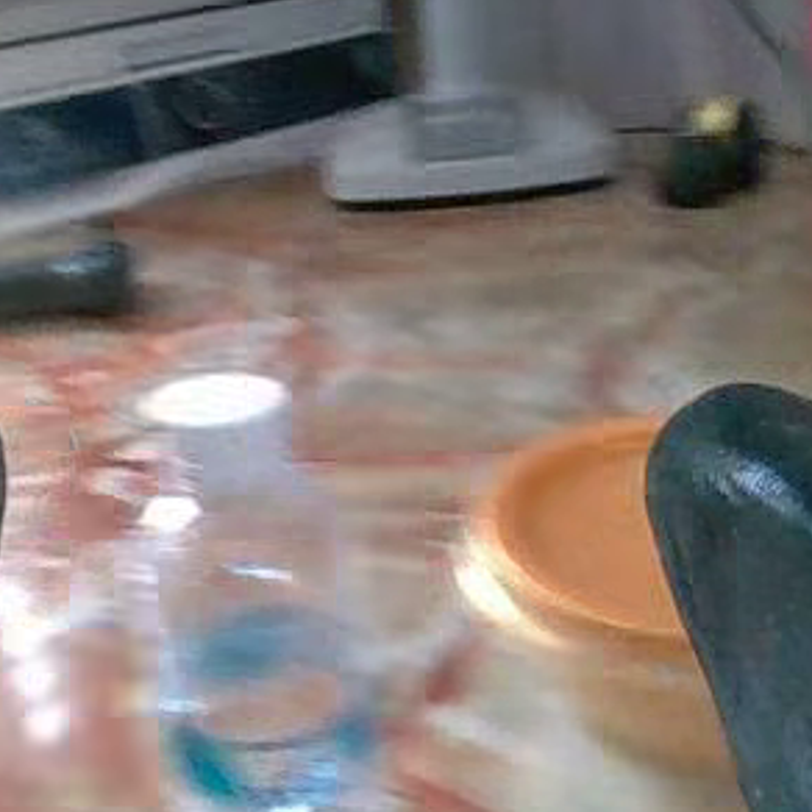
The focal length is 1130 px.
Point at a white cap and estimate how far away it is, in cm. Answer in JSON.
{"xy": [226, 421], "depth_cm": 24.1}
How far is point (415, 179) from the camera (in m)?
0.88
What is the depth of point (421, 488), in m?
0.47
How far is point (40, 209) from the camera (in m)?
1.14
